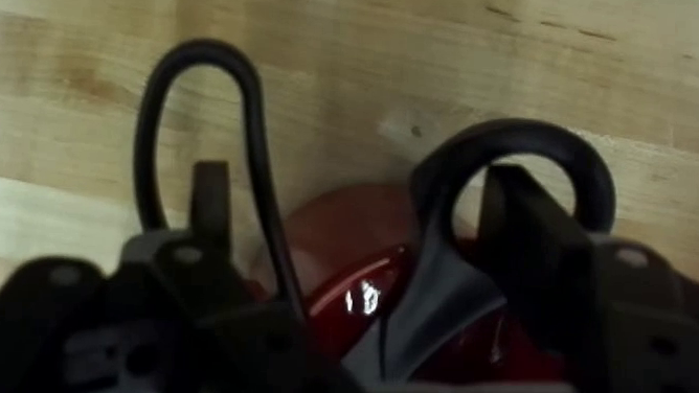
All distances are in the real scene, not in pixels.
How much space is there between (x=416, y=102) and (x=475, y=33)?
2.9 cm

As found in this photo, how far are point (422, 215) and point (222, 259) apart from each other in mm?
79

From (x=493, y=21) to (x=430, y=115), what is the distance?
0.036 meters

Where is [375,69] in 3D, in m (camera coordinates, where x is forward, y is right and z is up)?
(0.248, 0.008, 0.041)

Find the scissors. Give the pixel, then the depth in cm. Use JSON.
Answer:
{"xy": [443, 320], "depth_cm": 19.8}

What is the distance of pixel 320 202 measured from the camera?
0.818 feet

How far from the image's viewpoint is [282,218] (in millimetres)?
253

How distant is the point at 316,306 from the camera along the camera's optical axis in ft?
0.656

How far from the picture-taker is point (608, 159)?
0.272 meters

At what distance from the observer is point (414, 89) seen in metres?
0.253

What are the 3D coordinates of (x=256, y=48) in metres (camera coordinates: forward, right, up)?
(0.239, -0.029, 0.047)

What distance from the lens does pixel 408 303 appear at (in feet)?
0.634

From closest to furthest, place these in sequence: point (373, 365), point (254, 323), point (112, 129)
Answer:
1. point (254, 323)
2. point (373, 365)
3. point (112, 129)

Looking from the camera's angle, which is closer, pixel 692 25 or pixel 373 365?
pixel 373 365

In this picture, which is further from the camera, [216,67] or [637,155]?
[637,155]

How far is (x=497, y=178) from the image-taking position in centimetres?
16.6

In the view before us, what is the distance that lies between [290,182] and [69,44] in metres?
0.083

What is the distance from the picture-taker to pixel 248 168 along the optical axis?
0.241 meters
